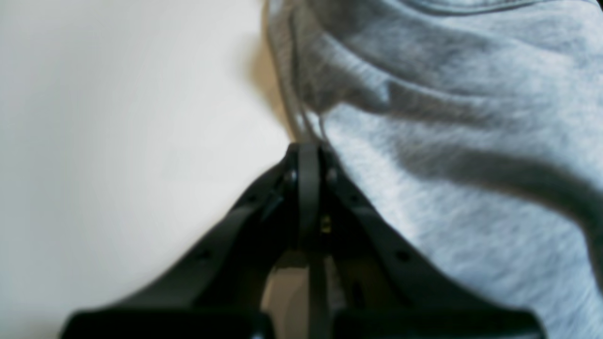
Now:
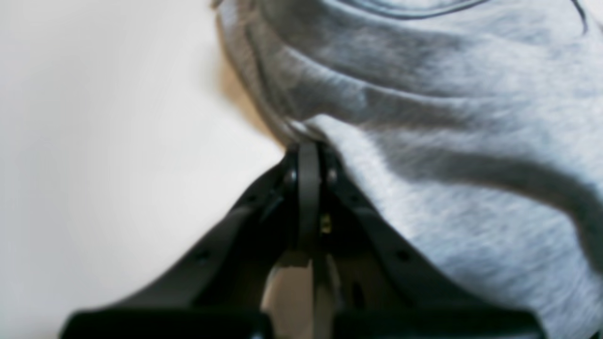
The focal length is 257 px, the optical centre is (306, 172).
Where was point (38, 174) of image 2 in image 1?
[178, 93]
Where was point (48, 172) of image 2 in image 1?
[187, 92]
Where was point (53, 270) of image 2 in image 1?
[190, 175]
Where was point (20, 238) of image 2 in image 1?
[163, 144]
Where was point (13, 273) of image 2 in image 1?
[156, 172]
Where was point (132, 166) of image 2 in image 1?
[255, 96]
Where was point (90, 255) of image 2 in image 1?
[220, 166]
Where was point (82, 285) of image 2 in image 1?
[213, 191]
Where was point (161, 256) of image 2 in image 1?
hidden
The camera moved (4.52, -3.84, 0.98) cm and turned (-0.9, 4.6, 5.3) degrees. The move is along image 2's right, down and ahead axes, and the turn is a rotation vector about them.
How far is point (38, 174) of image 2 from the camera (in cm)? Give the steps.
In image 1: (178, 93)
Lens distortion: small
With the camera's turn undone = (178, 93) rotated by (0.9, -4.6, -5.3) degrees = (143, 99)
Parallax in x = 143 − 38 = 105 px
Pixels from centre = 143 − 306 = -163 px
Depth = (focal length × move right − pixels from centre × move ahead) / parallax = (257 × 4.52 − (-163) × 0.98) / 105 = (1161.64 − (-159.74)) / 105 = 1321.38 / 105 = 12.6 cm
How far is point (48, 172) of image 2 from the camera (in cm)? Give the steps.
In image 1: (187, 92)
Lens distortion: small
With the camera's turn undone = (187, 92) rotated by (0.9, -4.6, -5.3) degrees = (153, 97)
Parallax in x = 153 − 48 = 105 px
Pixels from centre = 153 − 306 = -153 px
Depth = (focal length × move right − pixels from centre × move ahead) / parallax = (257 × 4.52 − (-153) × 0.98) / 105 = (1161.64 − (-149.94)) / 105 = 1311.58 / 105 = 12.5 cm
